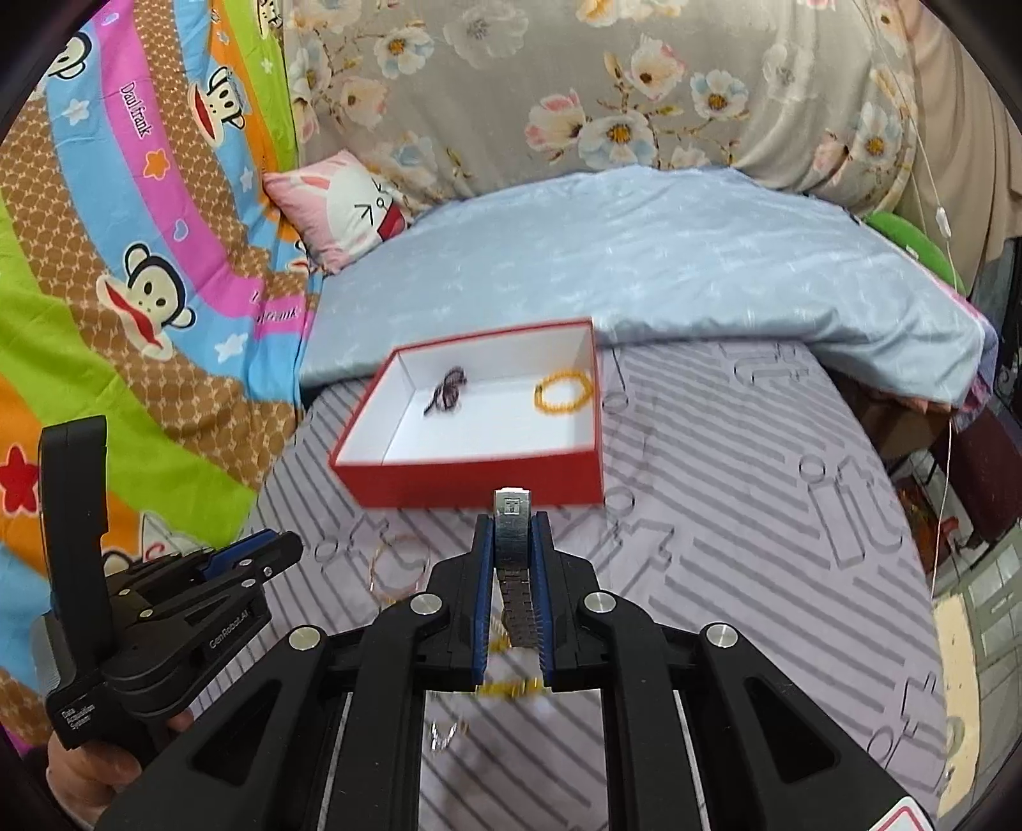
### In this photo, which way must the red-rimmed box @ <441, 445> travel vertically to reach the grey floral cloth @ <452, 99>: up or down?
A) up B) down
A

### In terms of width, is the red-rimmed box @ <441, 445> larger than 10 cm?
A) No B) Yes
B

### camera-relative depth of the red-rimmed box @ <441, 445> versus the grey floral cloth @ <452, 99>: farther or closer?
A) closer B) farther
A

